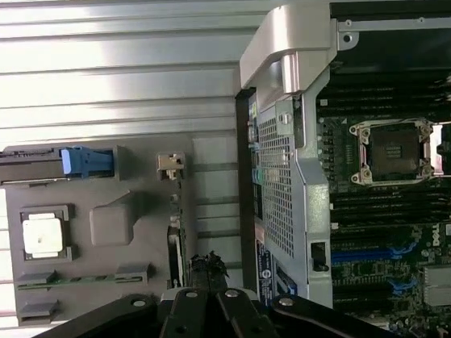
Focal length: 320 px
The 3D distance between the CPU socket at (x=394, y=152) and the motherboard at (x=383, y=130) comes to 2.8 cm.
